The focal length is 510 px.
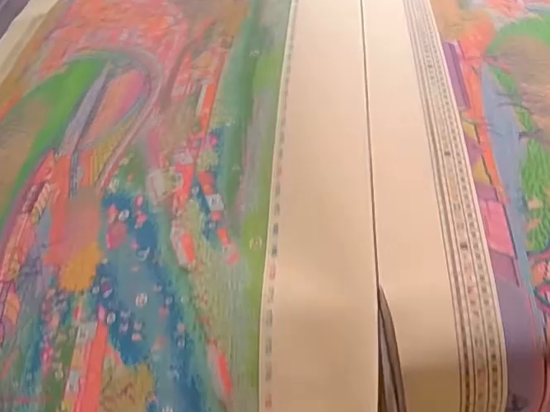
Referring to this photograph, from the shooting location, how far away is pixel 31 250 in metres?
0.55

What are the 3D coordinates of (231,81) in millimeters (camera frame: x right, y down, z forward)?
(-59, -159, 637)

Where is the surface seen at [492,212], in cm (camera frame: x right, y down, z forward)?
(20.1, 0.2, 44.5)

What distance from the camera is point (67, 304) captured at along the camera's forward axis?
488 mm

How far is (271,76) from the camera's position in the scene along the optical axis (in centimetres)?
61.5

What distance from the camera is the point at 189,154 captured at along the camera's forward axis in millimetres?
575

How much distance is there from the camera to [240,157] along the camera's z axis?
55.1 centimetres

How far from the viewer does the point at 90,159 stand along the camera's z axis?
623 millimetres

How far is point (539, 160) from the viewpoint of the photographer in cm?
47.5

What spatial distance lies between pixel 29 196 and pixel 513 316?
1.894 ft

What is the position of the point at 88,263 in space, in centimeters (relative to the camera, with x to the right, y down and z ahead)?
(-20.0, 5.3, 51.3)

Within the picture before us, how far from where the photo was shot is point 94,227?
544 mm

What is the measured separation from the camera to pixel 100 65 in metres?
0.77
